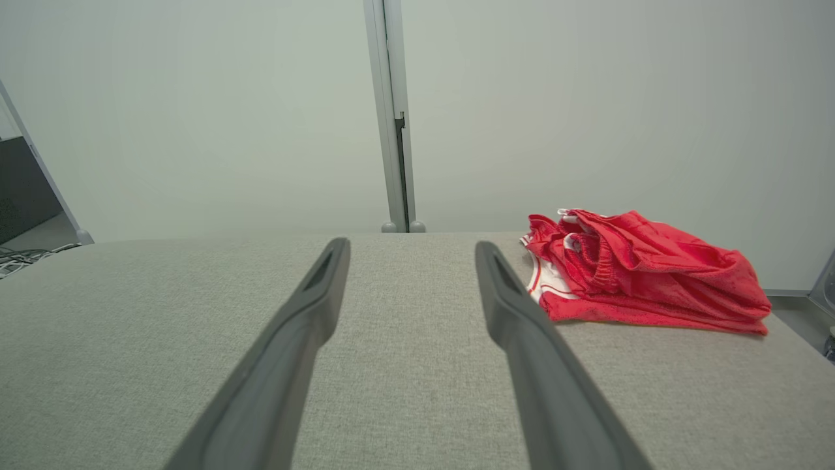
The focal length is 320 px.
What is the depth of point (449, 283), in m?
0.36
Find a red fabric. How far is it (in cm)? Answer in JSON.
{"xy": [648, 276], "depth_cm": 28.0}
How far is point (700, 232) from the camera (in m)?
0.71
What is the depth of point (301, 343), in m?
0.07
